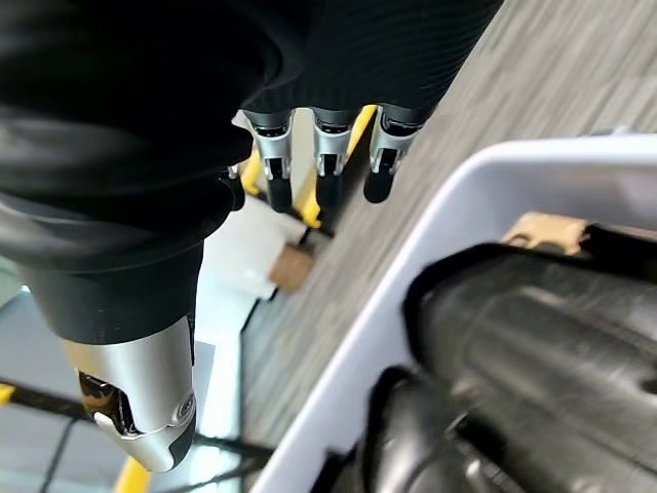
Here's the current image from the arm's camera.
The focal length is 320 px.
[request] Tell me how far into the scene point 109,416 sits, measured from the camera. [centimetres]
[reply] Point 109,416 sits about 7.7 cm away.
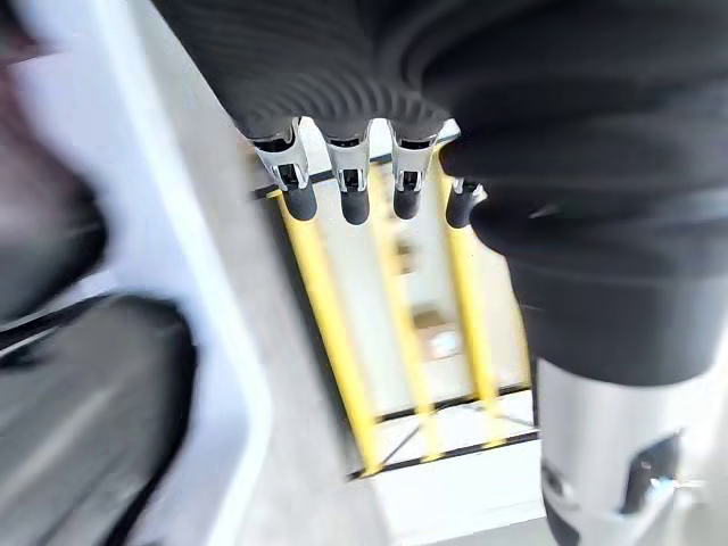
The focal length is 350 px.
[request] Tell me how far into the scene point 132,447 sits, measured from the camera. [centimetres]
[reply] Point 132,447 sits about 16.7 cm away.
